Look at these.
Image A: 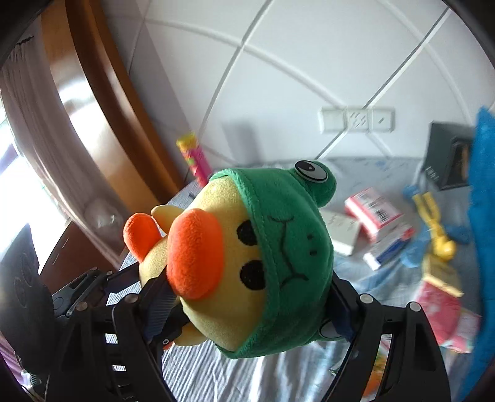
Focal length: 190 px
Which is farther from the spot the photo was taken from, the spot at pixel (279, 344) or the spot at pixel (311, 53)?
the spot at pixel (311, 53)
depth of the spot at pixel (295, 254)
8.3 cm
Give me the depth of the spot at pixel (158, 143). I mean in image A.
67.7 cm
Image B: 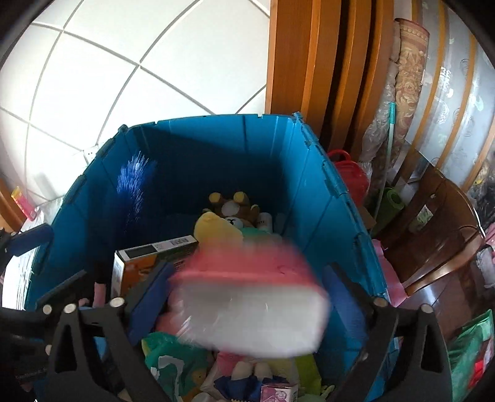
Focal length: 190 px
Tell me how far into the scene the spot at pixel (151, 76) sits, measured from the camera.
46.6 cm
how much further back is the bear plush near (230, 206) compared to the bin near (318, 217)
22.0 cm
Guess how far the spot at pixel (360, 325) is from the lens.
6.0 cm
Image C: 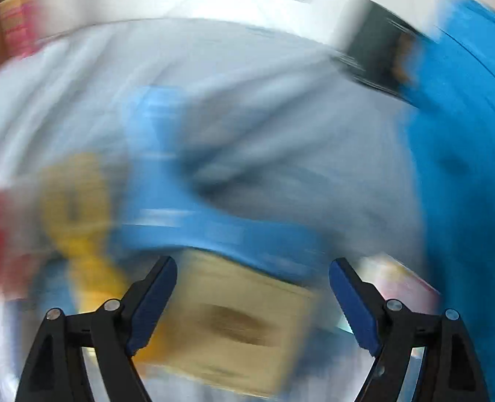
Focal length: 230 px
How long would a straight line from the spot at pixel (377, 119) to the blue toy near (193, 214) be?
34.6 cm
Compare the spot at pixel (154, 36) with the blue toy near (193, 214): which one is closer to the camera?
the blue toy near (193, 214)
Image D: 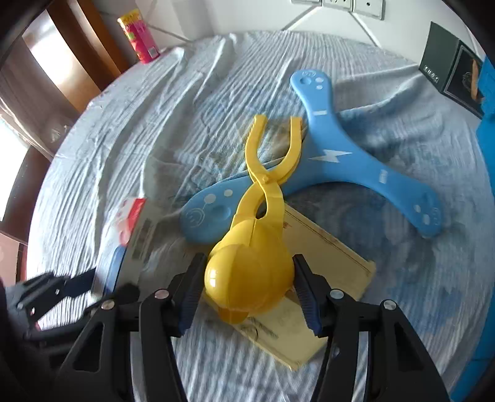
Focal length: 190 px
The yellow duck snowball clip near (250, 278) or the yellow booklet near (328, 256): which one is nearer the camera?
the yellow duck snowball clip
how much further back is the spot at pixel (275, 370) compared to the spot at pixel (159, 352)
6.7 cm
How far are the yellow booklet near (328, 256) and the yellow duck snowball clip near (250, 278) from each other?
7.0 cm
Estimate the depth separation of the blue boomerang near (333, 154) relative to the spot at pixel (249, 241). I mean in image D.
5.8 cm
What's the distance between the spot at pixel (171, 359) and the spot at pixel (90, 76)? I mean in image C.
37.6 cm
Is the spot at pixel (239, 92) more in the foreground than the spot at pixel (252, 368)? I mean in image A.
no
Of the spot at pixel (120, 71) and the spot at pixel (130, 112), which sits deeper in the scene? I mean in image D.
the spot at pixel (120, 71)
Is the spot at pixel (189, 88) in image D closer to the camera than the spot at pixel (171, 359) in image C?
no
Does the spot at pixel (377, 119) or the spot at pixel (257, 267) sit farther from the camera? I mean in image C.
the spot at pixel (377, 119)
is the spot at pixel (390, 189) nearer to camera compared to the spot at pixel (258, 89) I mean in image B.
no
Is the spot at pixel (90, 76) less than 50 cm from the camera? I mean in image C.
yes
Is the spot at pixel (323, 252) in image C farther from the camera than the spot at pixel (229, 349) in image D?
yes
